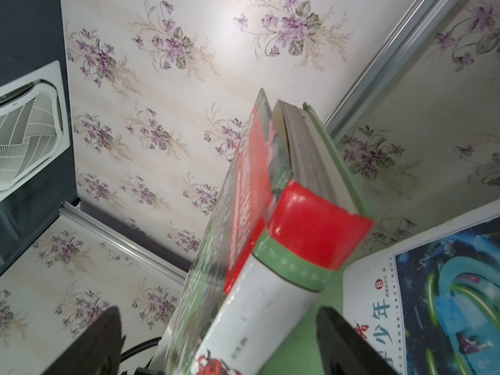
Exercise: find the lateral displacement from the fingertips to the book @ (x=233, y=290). Right by 0.8 cm.
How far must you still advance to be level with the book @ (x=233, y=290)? 2.0 cm.
